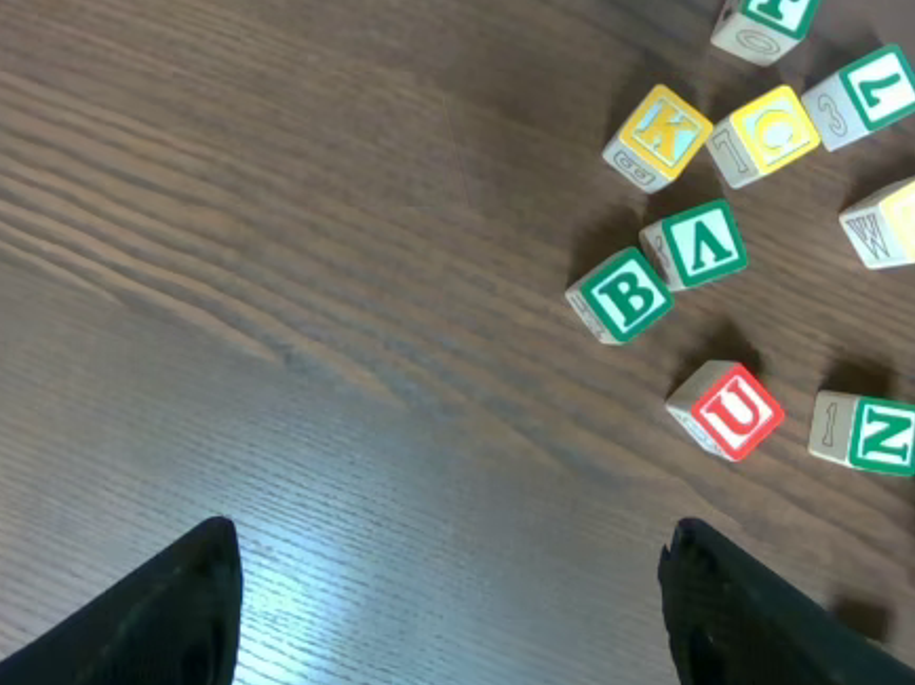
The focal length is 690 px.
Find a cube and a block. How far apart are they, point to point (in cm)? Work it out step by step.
Cube: pixel (726, 409), depth ≈ 28.0 cm
Block: pixel (903, 222), depth ≈ 28.6 cm
Gap in the image plane ≈ 11.0 cm
Depth gap = 28.6 - 28.0 = 0.6 cm
Straight-line distance = √(gap in the image plane² + depth gap²) = √(11.0² + 0.6²) = 11.0 cm
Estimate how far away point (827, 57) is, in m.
0.316
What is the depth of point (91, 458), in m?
0.303
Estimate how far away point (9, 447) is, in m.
0.302
